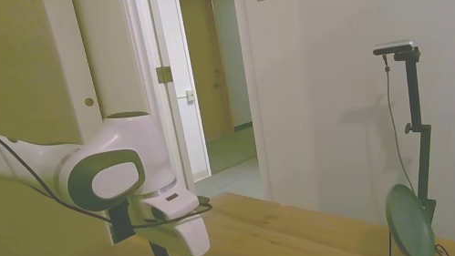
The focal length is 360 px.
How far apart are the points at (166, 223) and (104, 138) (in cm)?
16.8
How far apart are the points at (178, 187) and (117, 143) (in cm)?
13.4
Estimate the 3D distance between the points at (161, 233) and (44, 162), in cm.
22.1
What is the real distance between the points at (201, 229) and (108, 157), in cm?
19.1
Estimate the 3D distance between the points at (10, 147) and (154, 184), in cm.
20.9
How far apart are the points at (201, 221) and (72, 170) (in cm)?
21.3
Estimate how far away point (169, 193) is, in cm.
61.7
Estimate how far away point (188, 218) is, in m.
0.603
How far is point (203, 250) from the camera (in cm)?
61.4
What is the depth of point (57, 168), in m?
0.537
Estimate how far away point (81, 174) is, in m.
0.505
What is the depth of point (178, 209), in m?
0.588
